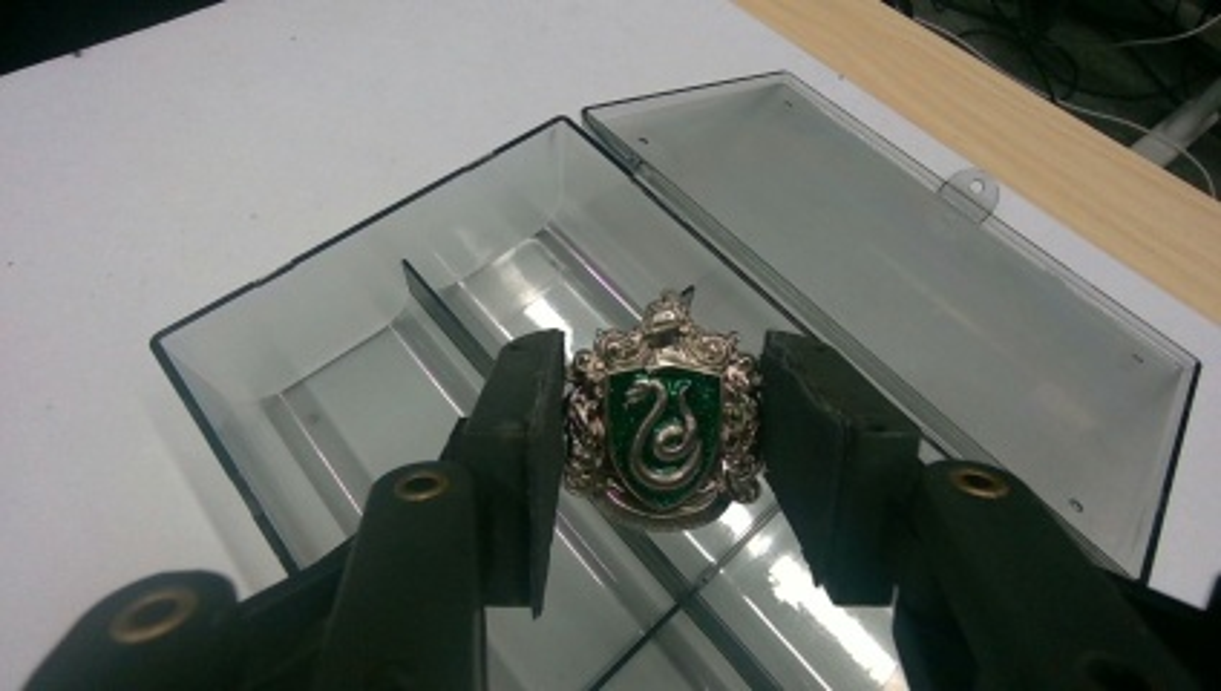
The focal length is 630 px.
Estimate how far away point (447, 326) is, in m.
0.18
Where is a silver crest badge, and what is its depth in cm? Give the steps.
Location: (663, 395)
Edges: (568, 408), (755, 408)
Size in the image = 755 − 568 = 187 px
True size ≈ 2.7 cm
Distance = focal length × true size / size in the image = 630 × 2.7 / 187 = 9.1 cm
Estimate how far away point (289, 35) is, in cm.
26.1
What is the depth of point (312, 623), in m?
0.06
